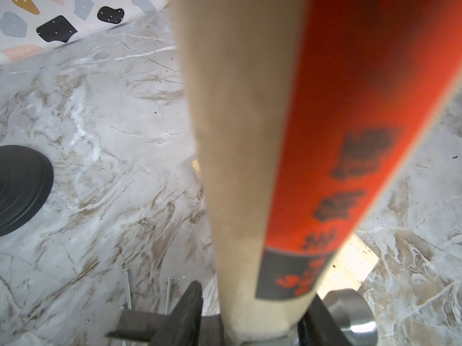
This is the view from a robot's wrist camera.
which way to nudge the arm for the black stand at [11, 171], left or right
left
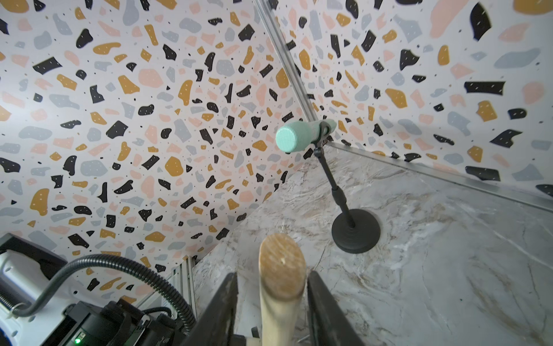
which way to nudge the arm for the black stand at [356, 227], left or right
right
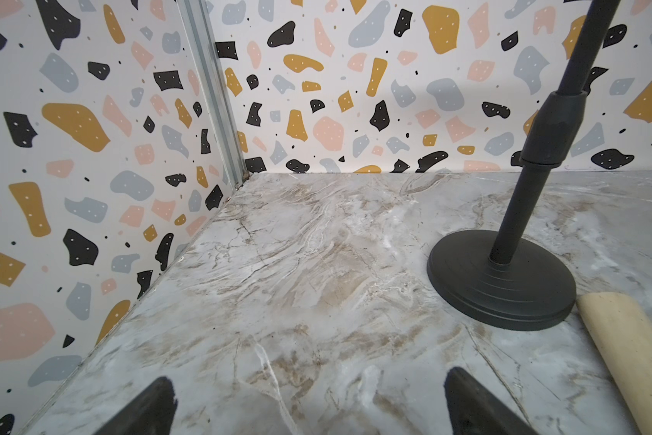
which way to nudge the arm for the black stand at [495, 275], left or right
right
